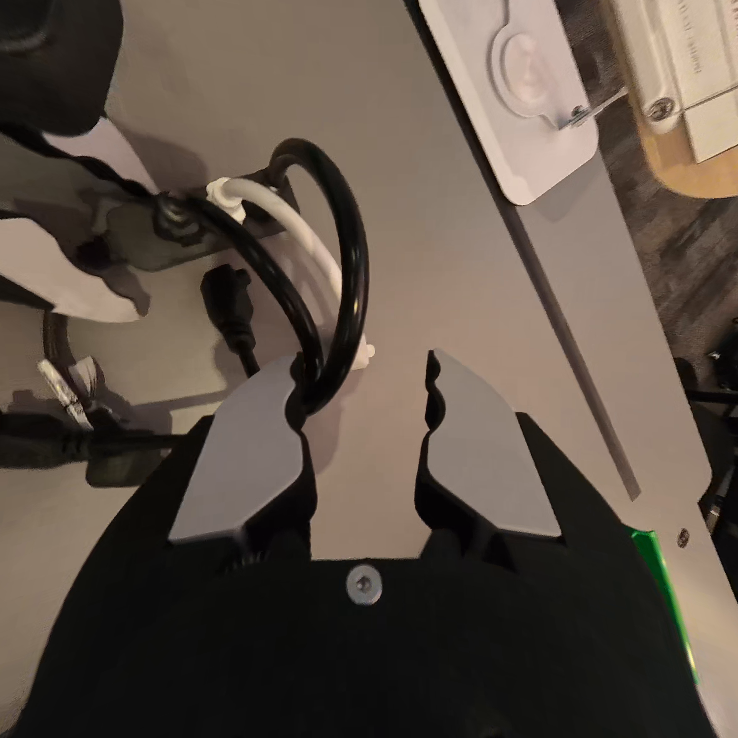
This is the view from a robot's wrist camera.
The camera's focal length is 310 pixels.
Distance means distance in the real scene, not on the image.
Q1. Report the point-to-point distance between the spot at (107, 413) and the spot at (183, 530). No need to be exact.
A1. ~8 inches

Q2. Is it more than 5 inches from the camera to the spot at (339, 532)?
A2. yes

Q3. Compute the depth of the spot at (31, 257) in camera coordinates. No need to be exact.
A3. ~5 inches

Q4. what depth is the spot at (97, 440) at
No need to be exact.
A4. ~8 inches

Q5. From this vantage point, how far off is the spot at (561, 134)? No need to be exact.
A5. ~14 inches

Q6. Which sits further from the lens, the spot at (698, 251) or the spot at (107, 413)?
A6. the spot at (698, 251)

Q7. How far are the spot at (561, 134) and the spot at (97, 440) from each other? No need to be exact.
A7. ~20 inches

